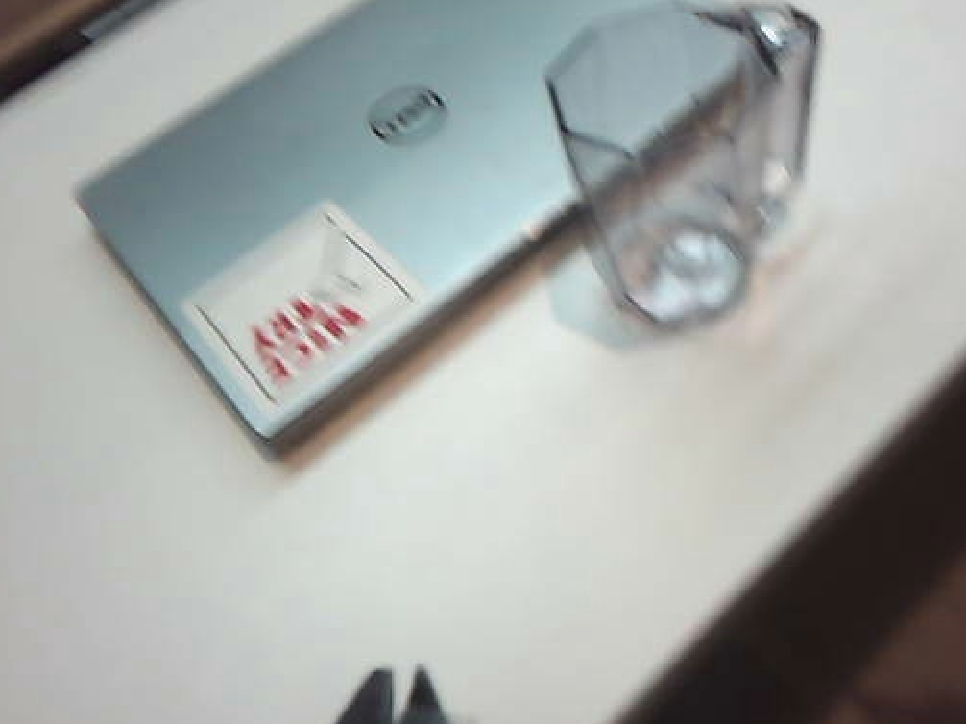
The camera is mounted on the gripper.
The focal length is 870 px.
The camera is 30 centimetres above the table.
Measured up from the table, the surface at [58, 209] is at 0 centimetres.
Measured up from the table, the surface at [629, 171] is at 9 centimetres.
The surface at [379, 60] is 2 centimetres above the table.
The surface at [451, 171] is 2 centimetres above the table.
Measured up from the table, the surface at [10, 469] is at 0 centimetres.
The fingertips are 21 centimetres off the table.
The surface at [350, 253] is 2 centimetres above the table.
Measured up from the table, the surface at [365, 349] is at 2 centimetres.
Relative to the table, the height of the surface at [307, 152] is 2 centimetres.
